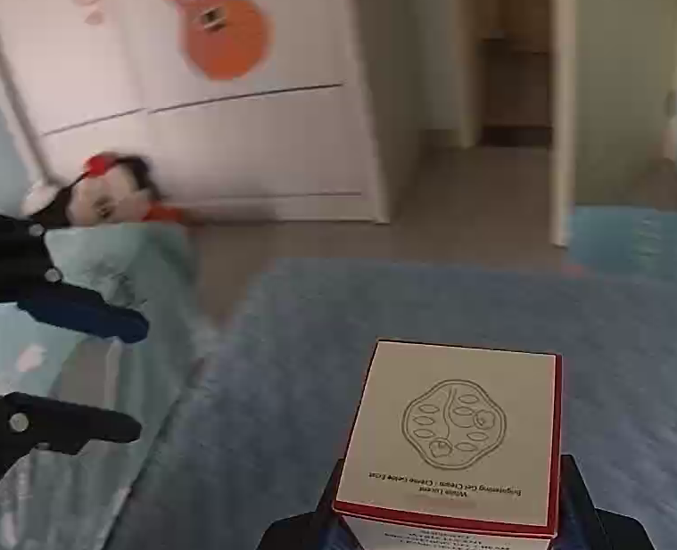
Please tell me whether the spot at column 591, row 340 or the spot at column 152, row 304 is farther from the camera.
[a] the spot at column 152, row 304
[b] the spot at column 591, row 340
a
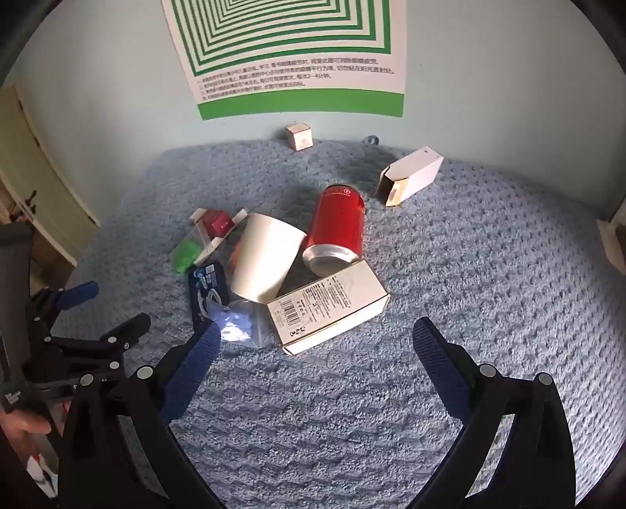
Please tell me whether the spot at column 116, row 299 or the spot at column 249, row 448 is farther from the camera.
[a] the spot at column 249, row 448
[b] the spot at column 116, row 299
b
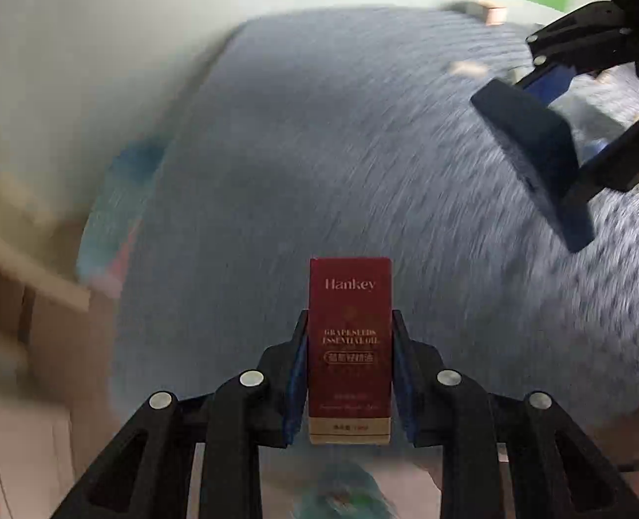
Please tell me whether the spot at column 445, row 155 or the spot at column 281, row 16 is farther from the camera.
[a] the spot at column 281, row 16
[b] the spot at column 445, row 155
a
